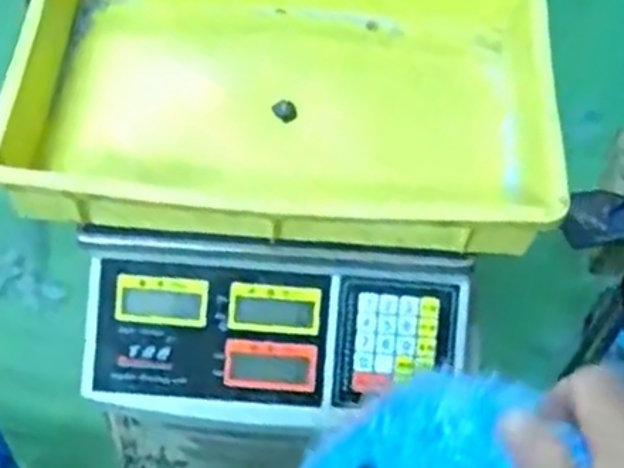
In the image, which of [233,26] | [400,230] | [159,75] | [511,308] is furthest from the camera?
[511,308]

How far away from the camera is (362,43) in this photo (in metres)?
0.704

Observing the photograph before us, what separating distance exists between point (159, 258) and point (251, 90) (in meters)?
0.141

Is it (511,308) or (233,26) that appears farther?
(511,308)

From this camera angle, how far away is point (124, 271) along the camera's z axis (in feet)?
2.045

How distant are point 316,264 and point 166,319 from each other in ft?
0.360

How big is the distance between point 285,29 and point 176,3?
0.086 m

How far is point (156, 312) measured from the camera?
0.623 m

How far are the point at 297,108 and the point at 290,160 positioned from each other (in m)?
0.040

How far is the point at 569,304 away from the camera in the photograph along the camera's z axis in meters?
1.203

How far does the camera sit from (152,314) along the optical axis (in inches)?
24.55

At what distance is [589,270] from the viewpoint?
1188mm

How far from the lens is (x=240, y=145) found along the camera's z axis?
646 millimetres

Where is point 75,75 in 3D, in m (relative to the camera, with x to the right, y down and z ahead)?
(-0.174, -0.116, 0.678)

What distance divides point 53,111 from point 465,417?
41.5cm

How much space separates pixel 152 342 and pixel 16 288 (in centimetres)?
58.2

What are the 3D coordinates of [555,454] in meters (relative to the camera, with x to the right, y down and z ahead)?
(0.093, 0.085, 0.348)

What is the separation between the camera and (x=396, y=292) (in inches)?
24.68

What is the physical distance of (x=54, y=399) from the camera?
3.912 feet

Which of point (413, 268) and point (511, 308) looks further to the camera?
point (511, 308)

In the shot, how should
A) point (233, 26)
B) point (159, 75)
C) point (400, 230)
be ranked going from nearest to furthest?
point (400, 230) → point (159, 75) → point (233, 26)

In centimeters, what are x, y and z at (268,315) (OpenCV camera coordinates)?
(-3.0, 5.6, 62.8)
